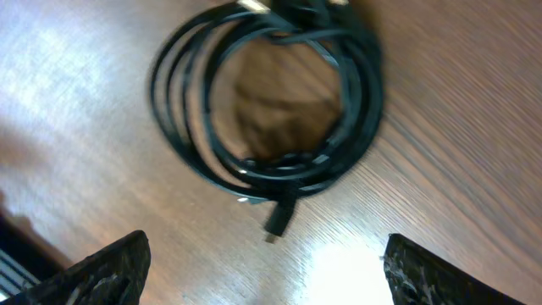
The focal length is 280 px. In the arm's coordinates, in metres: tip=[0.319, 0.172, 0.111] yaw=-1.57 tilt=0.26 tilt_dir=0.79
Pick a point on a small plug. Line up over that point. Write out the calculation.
Small plug: at (278, 222)
Spot straight below the gripper: (294, 173)
Gap right in the image ≈ -0.008 m
Gap up in the image ≈ -0.029 m
Image right, in the arm's axes = (cos(yaw), sin(yaw)) = (cos(-1.57), sin(-1.57)) = (0.001, -1.000)
Image up, in the arm's axes = (-sin(yaw), cos(yaw)) = (1.000, 0.001)
Move = gap right × image right + gap up × image up = -0.008 × (0.001, -1.000) + (-0.029) × (1.000, 0.001) = (-0.029, 0.008) m
Goal = tip + move = (0.319, 0.172) + (-0.029, 0.008) = (0.290, 0.180) m
Distance to move = √((-0.029)² + 0.008²) = 0.030 m
Lined up before moving (within 0.02 m)? 0.030 ≥ 0.02, so no
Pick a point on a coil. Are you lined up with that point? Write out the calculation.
Coil: at (279, 169)
Spot straight below the gripper: (294, 173)
Gap right in the image ≈ -0.010 m
Gap up in the image ≈ 0.001 m
Image right, in the arm's axes = (cos(yaw), sin(yaw)) = (cos(-1.57), sin(-1.57)) = (0.001, -1.000)
Image up, in the arm's axes = (-sin(yaw), cos(yaw)) = (1.000, 0.001)
Move = gap right × image right + gap up × image up = -0.010 × (0.001, -1.000) + 0.001 × (1.000, 0.001) = (0.001, 0.010) m
Goal = tip + move = (0.319, 0.172) + (0.001, 0.010) = (0.320, 0.182) m
Distance to move = √(0.001² + 0.010²) = 0.010 m
Lined up (within 0.02 m)? 0.010 < 0.02, so yes
